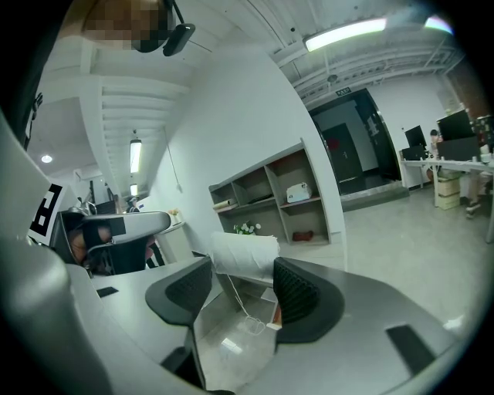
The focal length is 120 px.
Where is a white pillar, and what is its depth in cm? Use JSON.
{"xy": [245, 259], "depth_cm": 8.5}
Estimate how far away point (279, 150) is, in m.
0.70
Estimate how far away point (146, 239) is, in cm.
12.5
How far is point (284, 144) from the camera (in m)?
0.67
